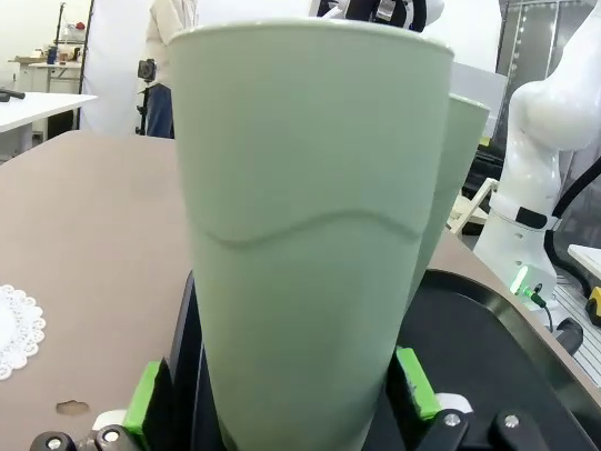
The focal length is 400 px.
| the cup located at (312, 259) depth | 3 inches |
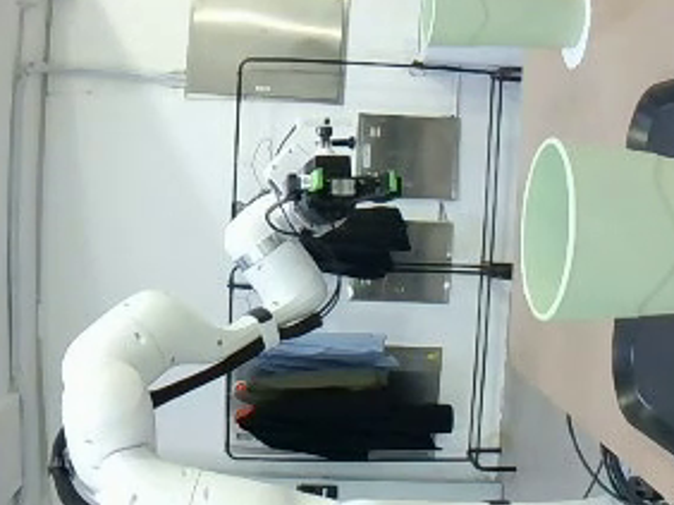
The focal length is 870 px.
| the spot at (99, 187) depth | 171 inches |
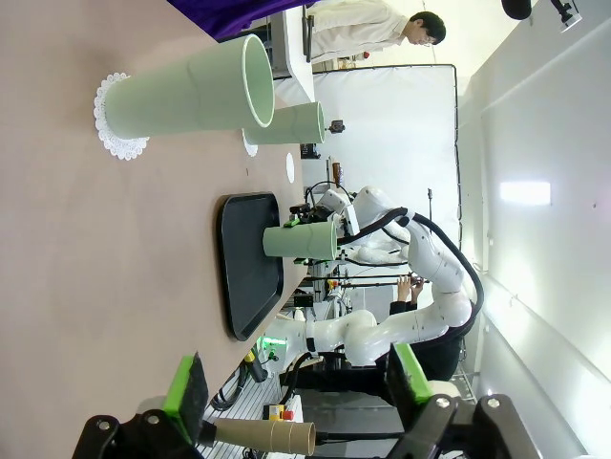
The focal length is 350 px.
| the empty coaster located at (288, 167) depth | 42 inches |
